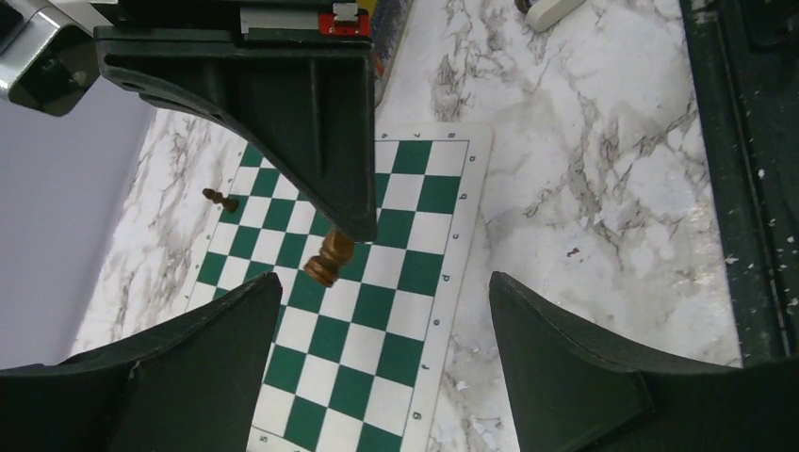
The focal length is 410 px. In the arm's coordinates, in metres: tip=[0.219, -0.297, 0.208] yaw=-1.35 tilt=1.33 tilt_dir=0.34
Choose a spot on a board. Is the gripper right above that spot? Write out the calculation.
Board: at (348, 395)
Where the gripper would land: (507, 350)
Gap right in the image ≈ -0.137 m
Gap up in the image ≈ -0.028 m
Image right, in the arm's axes = (cos(yaw), sin(yaw)) = (cos(-1.35), sin(-1.35)) = (0.219, -0.976)
Image up, in the arm's axes = (-sin(yaw), cos(yaw)) = (0.976, 0.219)
Move = gap right × image right + gap up × image up = -0.137 × (0.219, -0.976) + (-0.028) × (0.976, 0.219) = (-0.057, 0.128) m
Goal = tip + move = (0.219, -0.297) + (-0.057, 0.128) = (0.162, -0.169) m
Length of the move = √((-0.057)² + 0.128²) = 0.140 m
Lined up (within 0.02 m)? 0.140 ≥ 0.02, so no
